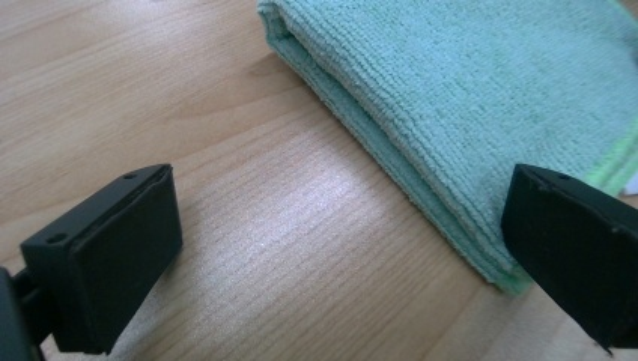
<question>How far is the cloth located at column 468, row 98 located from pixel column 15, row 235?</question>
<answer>roughly 0.134 m</answer>
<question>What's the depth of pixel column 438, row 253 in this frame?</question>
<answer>roughly 0.099 m</answer>
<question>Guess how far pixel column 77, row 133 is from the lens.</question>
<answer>roughly 0.105 m</answer>
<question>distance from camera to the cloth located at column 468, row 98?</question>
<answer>roughly 0.094 m</answer>
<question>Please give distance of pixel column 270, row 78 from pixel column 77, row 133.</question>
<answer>roughly 0.066 m</answer>
